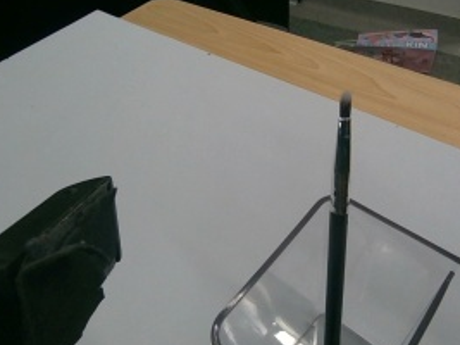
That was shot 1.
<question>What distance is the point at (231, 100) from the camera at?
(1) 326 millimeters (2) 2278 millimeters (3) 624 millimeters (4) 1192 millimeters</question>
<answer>(1)</answer>
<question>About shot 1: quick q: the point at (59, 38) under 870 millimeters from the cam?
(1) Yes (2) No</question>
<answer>(1)</answer>
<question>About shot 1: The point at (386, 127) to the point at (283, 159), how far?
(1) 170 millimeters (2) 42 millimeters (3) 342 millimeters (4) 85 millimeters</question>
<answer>(4)</answer>
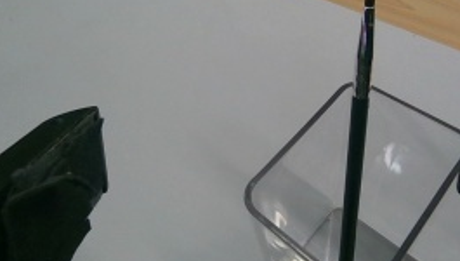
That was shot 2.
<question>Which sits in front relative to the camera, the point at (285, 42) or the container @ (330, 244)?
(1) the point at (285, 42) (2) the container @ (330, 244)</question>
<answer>(2)</answer>
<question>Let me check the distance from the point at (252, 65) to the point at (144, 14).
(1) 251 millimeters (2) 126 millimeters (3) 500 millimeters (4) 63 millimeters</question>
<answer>(2)</answer>
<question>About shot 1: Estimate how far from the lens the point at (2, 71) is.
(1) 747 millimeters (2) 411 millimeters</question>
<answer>(2)</answer>
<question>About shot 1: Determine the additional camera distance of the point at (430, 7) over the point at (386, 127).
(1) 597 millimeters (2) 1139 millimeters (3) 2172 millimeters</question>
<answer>(2)</answer>
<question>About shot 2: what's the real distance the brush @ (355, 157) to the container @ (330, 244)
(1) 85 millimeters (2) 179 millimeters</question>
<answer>(1)</answer>
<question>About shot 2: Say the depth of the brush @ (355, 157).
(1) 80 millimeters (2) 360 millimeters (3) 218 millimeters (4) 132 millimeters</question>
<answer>(4)</answer>
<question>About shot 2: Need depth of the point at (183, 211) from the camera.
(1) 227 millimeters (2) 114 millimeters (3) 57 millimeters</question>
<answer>(1)</answer>
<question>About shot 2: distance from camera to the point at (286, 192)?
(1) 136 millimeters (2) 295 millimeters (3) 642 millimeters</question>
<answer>(1)</answer>
